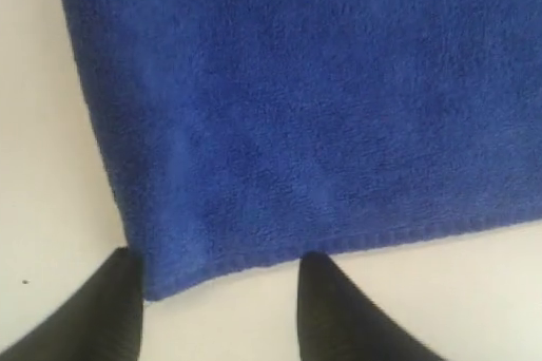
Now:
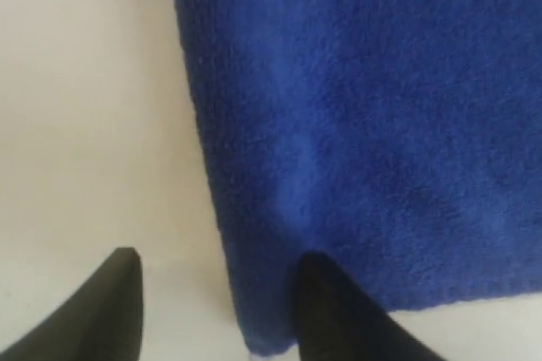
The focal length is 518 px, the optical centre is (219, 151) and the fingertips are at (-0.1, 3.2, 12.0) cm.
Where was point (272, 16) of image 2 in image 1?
[144, 39]
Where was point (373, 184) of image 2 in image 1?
[231, 168]
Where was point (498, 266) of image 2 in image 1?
[323, 230]
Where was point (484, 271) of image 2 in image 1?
[313, 234]
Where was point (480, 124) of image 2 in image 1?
[308, 122]
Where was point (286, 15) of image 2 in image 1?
[156, 39]
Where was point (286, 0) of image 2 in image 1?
[156, 27]
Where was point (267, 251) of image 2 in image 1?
[151, 216]
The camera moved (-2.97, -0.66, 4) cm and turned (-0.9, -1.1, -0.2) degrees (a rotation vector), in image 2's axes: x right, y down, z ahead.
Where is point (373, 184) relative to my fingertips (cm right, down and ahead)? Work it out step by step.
Match in image 1: (231, 168)
Lens distortion: small
With the camera's turn undone = (231, 168) rotated by (0.9, 1.1, 0.2) degrees = (241, 160)
Shift in x = 241 − 373 = -132 px
Pixels from centre = 241 − 219 = 22 px
Depth = (focal length × move right − pixels from centre × move ahead) ÷ shift = (518 × (-2.97) − 22 × 4) ÷ (-132) = (-1538.46 − 88) ÷ (-132) = -1626.46 ÷ (-132) = 12.3 cm
Right of the camera = (x − centre x) × depth ÷ focal length = (373 − 219) × 12.3 ÷ 518 = 3.7 cm
Down from the camera = (y − centre y) × depth ÷ focal length = (184 − 151) × 12.3 ÷ 518 = 0.8 cm
From the fingertips = (right, down, depth) − fingertips = (3.7, 0.8, 12.3) − (-0.1, 3.2, 12.0) = (3.8, -2.4, 0.3) cm
Would the fingertips close on that exact spot? no
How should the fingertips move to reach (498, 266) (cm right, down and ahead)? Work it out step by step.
Match in image 1: (323, 230)
Lens distortion: small
With the camera's turn undone = (323, 230) rotated by (0.9, 1.1, 0.2) degrees = (333, 222)
Shift in x = 333 − 498 = -165 px
Pixels from centre = 333 − 219 = 114 px
Depth = (focal length × move right − pixels from centre × move ahead) ÷ shift = (518 × (-2.97) − 114 × 4) ÷ (-165) = (-1538.46 − 456) ÷ (-165) = -1994.46 ÷ (-165) = 12.1 cm
Right of the camera = (x − centre x) × depth ÷ focal length = (498 − 219) × 12.1 ÷ 518 = 6.5 cm
Down from the camera = (y − centre y) × depth ÷ focal length = (266 − 151) × 12.1 ÷ 518 = 2.7 cm
From the fingertips = (right, down, depth) − fingertips = (6.5, 2.7, 12.1) − (-0.1, 3.2, 12.0) = (6.6, -0.5, 0.1) cm
Would the fingertips close on that exact spot? no
